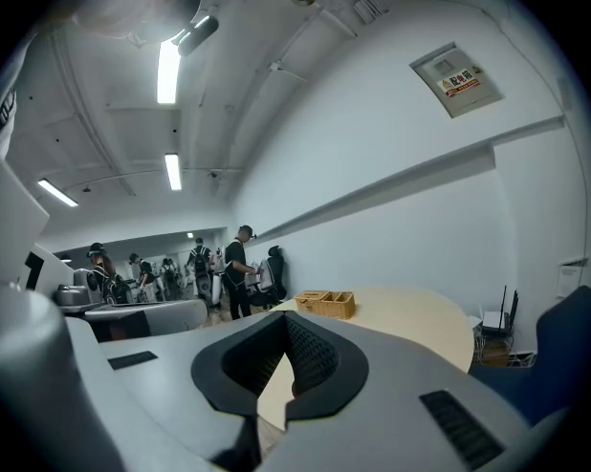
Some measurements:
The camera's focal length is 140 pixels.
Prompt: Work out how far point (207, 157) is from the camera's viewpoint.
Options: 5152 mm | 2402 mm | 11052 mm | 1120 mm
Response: 2402 mm

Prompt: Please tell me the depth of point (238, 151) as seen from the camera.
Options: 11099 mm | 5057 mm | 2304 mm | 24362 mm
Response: 2304 mm

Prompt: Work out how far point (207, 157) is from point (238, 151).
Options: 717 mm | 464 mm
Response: 717 mm

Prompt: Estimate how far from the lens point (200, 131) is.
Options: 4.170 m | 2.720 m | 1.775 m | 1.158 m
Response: 1.775 m

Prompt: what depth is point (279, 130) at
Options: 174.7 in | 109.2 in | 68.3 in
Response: 68.3 in

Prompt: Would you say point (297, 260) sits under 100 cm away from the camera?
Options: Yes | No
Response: No

